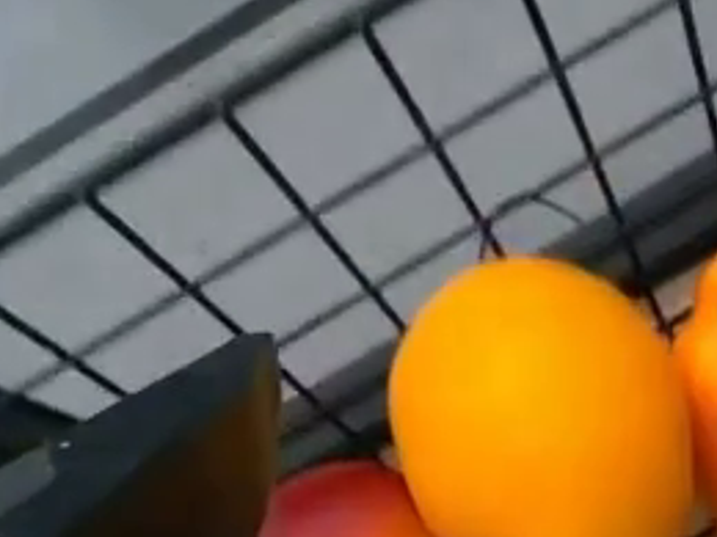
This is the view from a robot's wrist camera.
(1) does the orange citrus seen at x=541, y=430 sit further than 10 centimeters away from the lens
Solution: Yes.
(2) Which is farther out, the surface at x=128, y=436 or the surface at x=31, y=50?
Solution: The surface at x=31, y=50.
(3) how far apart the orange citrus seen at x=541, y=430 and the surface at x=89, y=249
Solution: Around 144 centimeters, point to point.
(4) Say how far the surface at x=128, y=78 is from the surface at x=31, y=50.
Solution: 26 centimeters
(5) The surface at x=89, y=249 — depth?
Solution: About 152 centimeters from the camera.
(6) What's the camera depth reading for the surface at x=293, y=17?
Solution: Somewhere near 152 centimeters.
